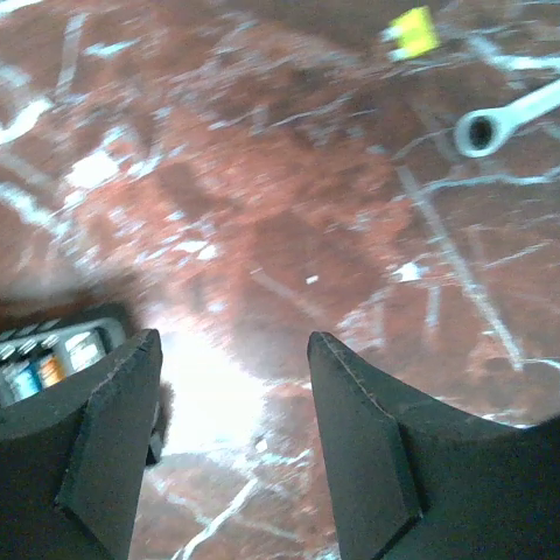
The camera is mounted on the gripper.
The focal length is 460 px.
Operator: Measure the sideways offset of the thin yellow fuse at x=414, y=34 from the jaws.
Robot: 8.8cm right
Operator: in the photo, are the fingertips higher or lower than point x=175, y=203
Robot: lower
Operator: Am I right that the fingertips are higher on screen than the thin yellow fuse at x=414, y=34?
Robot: no
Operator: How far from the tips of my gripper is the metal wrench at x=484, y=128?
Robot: 17.1cm
